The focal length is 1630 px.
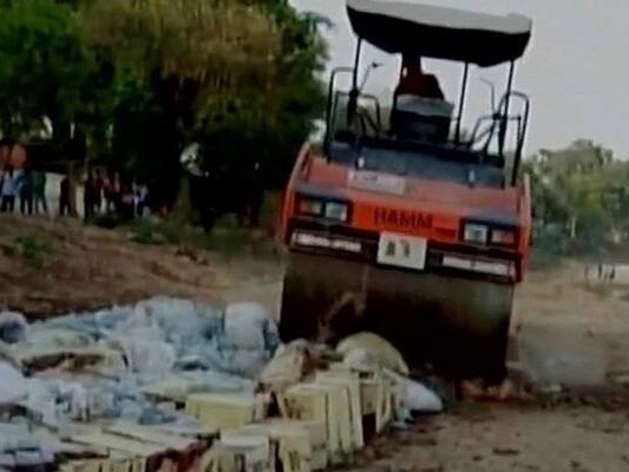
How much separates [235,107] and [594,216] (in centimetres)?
2228

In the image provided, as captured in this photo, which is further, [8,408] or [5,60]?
[5,60]

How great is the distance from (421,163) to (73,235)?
34.6 feet

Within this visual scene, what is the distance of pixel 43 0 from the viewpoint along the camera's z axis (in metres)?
28.3

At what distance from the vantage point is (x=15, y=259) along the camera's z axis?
1636 centimetres

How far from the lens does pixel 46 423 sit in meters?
5.78

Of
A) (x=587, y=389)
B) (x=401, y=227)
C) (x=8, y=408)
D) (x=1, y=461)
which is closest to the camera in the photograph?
(x=1, y=461)

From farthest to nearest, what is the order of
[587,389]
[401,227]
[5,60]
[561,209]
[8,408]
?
[561,209]
[5,60]
[587,389]
[401,227]
[8,408]

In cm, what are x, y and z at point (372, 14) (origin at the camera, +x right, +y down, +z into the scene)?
(39, -148, 1091)

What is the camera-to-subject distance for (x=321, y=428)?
6641 mm

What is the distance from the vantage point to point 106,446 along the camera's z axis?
17.0 ft

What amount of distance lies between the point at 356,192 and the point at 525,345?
562 centimetres

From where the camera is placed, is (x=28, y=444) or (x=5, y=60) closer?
(x=28, y=444)

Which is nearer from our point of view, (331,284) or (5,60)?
(331,284)

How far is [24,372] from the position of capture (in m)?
7.12

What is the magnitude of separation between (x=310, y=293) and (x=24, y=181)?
15.7m

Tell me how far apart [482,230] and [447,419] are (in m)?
1.10

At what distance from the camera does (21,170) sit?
25013 millimetres

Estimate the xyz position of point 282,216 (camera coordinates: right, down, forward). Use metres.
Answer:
(-0.19, -0.11, 9.58)

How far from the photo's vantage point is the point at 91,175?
2662 centimetres

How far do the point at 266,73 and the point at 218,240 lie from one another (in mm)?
2800

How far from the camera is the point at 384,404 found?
312 inches

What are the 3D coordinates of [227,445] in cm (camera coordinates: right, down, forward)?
(-30, 72, 557)
